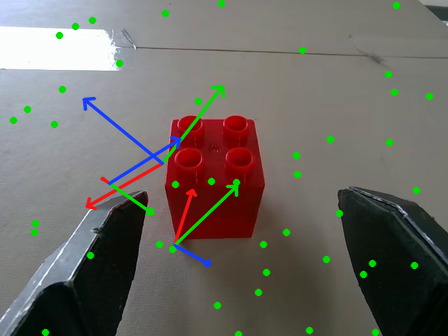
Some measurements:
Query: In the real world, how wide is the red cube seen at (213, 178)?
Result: 1.4 in, roughly.
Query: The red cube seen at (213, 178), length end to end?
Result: It measures roughly 2.0 in.
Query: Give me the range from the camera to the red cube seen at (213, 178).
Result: It's about 3.9 in away.
